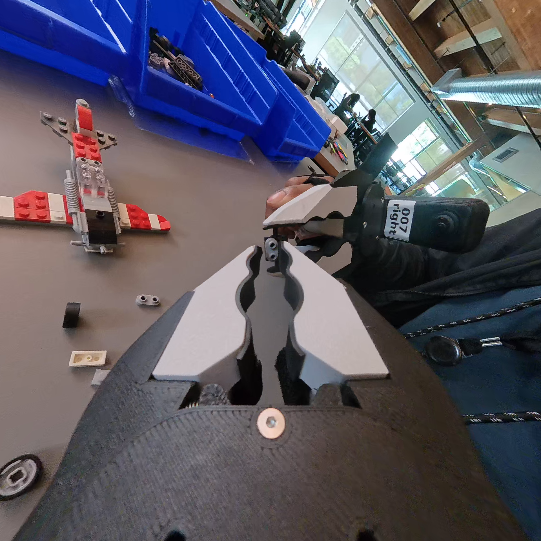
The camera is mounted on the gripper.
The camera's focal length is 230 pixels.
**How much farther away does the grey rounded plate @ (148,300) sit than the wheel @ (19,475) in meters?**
0.07 metres.

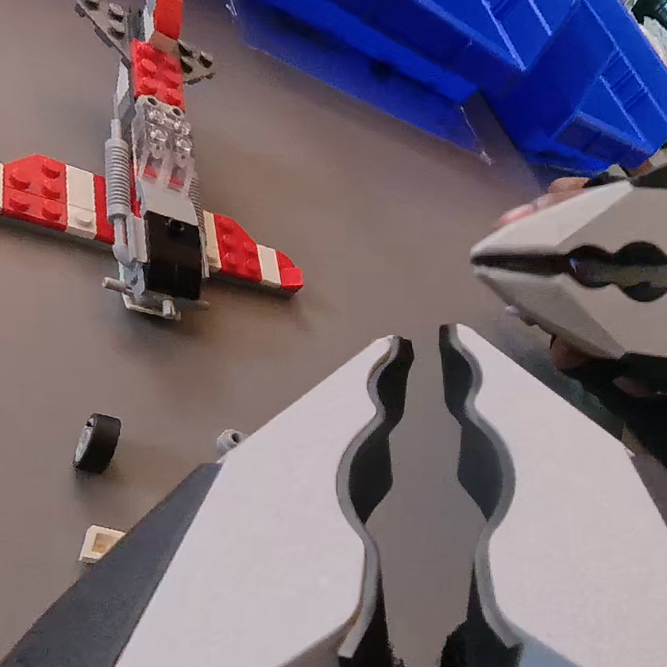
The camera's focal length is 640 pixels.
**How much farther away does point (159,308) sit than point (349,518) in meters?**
0.13 metres.

